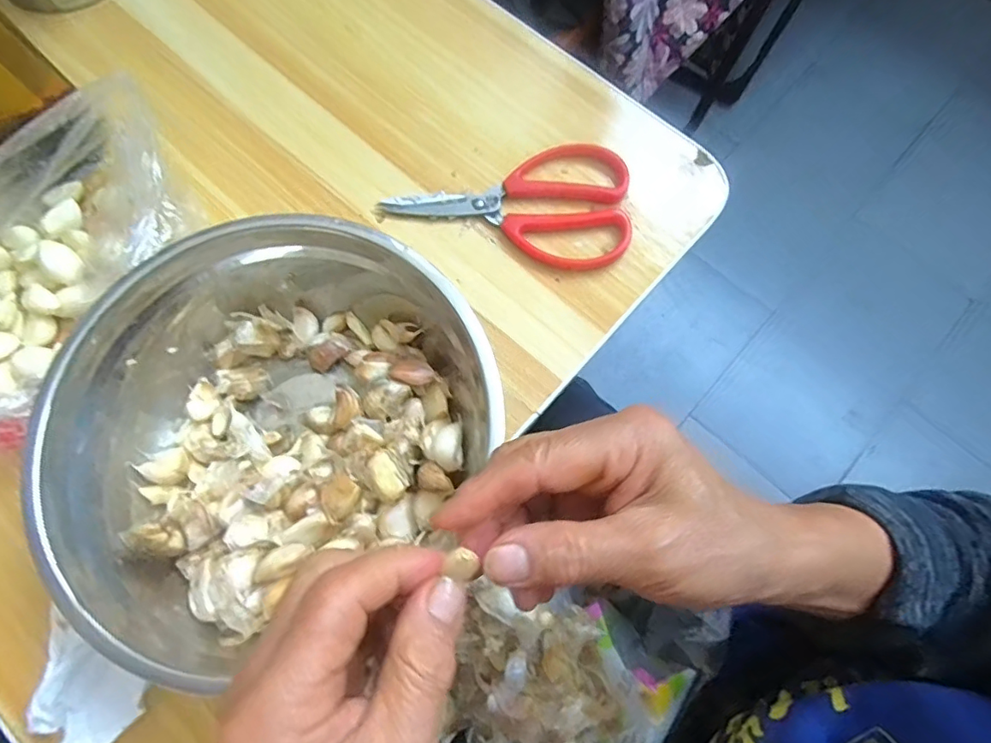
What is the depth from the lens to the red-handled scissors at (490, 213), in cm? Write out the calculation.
Edges: (378, 210), (625, 211)
Actual span across the line of sight ≈ 18.4 cm
Apparent span = √((625 - 378)² + (211 - 210)²) = 247 px
Focal length ≈ 540 px
Distance = focal length · actual span / apparent span = 540 · 18.4 / 247 = 40.2 cm
